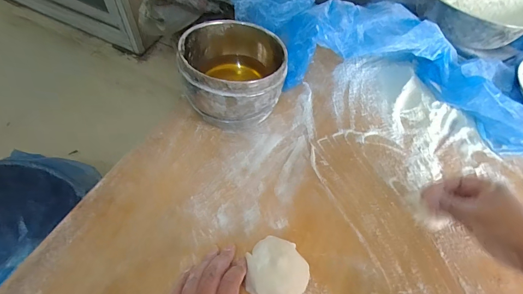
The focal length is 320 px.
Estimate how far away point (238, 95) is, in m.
0.441
